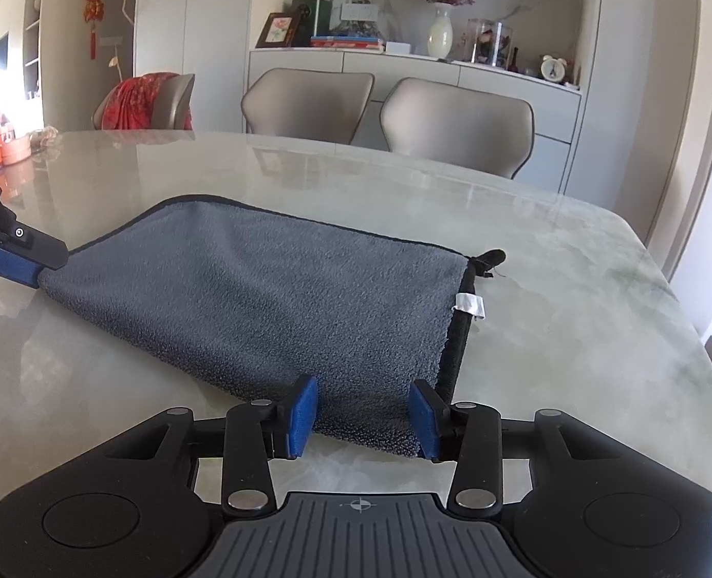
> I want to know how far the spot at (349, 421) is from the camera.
0.156 m
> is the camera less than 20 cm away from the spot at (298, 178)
no
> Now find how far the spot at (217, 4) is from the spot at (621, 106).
1.620 m
